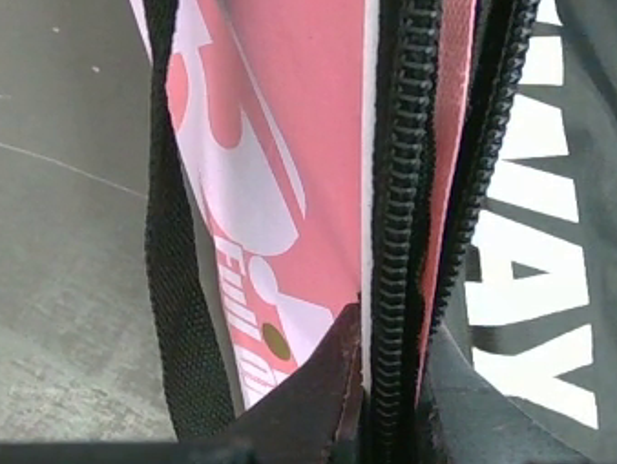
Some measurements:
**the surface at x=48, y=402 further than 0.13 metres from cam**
yes

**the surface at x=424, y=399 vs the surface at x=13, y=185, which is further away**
the surface at x=13, y=185

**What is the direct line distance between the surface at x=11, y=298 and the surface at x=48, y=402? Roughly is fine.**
about 0.04 metres

